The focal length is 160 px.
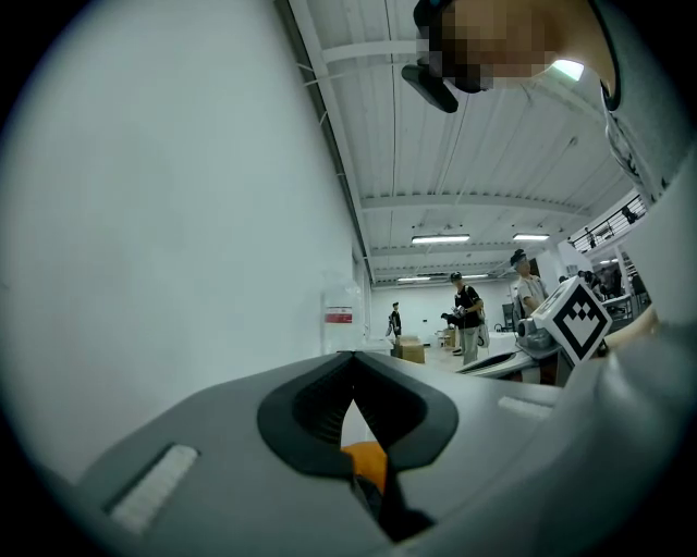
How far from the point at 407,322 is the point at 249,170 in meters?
4.919

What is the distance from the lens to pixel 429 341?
446.6 cm

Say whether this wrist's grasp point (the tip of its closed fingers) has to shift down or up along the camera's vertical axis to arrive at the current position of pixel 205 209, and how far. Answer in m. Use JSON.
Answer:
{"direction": "up", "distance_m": 0.222}

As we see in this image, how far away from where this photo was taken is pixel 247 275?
1.550 feet

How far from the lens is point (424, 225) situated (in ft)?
9.903

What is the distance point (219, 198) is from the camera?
1.179ft

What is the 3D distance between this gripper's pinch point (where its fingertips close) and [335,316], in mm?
893

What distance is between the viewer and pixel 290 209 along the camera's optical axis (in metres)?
0.750

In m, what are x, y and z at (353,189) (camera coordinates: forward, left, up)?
(1.955, -0.044, 1.102)

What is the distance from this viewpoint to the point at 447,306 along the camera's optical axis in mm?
4545

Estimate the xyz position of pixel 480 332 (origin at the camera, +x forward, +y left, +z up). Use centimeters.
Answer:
(222.6, -215.5, -92.8)

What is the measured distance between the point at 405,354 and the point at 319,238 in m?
3.633

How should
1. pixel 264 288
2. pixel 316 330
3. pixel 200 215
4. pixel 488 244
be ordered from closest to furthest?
1. pixel 200 215
2. pixel 264 288
3. pixel 316 330
4. pixel 488 244

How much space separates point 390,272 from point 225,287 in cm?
430.9

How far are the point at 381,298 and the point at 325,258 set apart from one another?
3.775 m

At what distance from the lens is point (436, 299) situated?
4609 mm

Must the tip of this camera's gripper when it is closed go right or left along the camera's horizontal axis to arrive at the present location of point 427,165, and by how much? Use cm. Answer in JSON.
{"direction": "right", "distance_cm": 96.8}

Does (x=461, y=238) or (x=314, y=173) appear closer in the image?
(x=314, y=173)

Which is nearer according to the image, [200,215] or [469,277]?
[200,215]

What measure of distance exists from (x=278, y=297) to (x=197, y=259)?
0.353m

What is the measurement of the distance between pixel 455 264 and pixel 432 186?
312.1 centimetres

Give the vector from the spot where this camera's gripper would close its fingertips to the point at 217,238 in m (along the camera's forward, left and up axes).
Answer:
(0.252, 0.358, 0.153)

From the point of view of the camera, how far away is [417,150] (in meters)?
1.555

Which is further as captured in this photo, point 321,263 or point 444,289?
point 444,289

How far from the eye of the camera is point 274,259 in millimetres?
623

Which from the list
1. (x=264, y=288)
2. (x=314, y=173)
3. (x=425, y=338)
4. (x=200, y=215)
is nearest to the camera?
(x=200, y=215)

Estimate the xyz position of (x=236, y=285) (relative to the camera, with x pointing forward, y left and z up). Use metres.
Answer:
(0.426, 0.330, -0.027)
